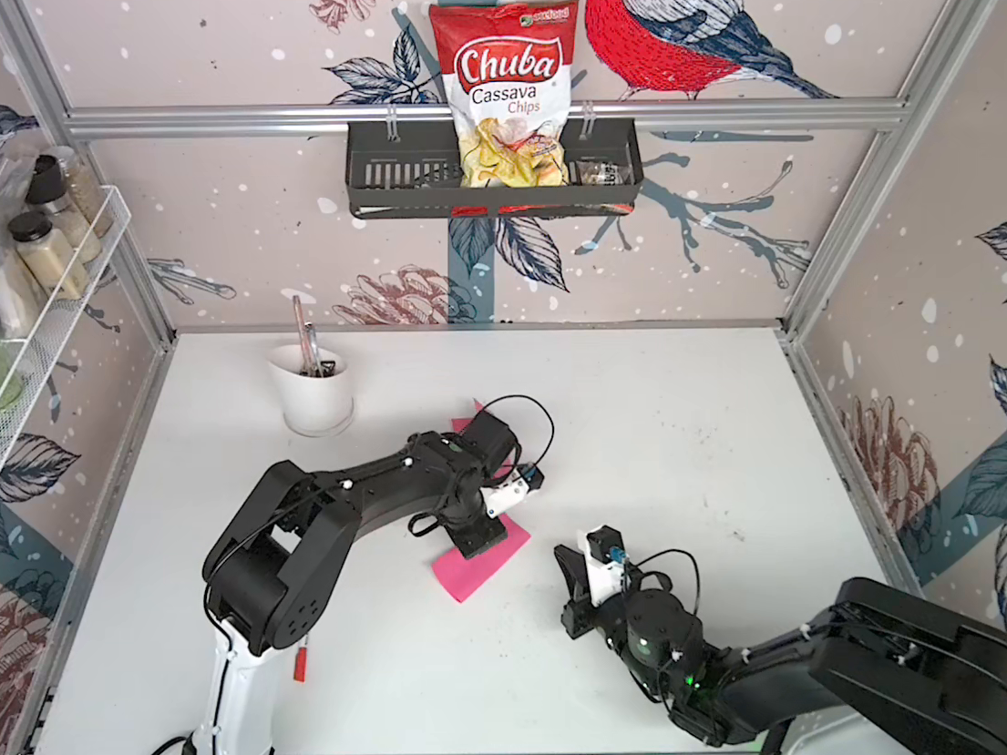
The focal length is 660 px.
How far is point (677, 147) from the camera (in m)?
1.037
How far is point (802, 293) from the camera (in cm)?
121.5
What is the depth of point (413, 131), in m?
0.942
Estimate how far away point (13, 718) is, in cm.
85.1
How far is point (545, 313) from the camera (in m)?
1.262
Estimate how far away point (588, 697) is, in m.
0.828
